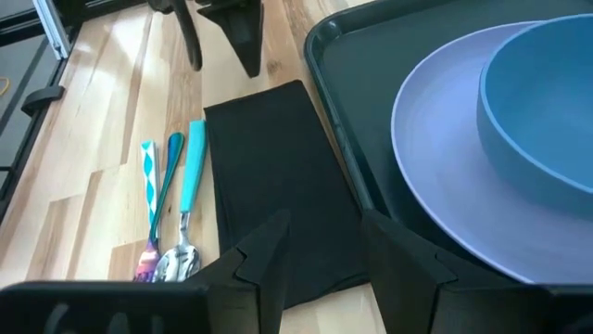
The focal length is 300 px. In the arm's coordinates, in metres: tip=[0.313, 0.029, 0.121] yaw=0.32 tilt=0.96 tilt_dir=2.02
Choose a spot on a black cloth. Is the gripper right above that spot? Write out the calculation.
Black cloth: pixel (279, 196)
Spot straight below the gripper: (344, 297)
Gap right in the picture ≈ -0.053 m
Gap up in the picture ≈ 0.089 m
Picture right, in the arm's axes = (cos(yaw), sin(yaw)) = (cos(0.32), sin(0.32)) = (0.949, 0.315)
Picture up, in the arm's axes = (-sin(yaw), cos(yaw)) = (-0.315, 0.949)
Move = gap right × picture right + gap up × picture up = -0.053 × (0.949, 0.315) + 0.089 × (-0.315, 0.949) = (-0.078, 0.068) m
Goal = tip + move = (0.313, 0.029) + (-0.078, 0.068) = (0.235, 0.097) m
Length of the move = √((-0.078)² + 0.068²) = 0.103 m
Lined up (within 0.02 m)? 0.103 ≥ 0.02, so no
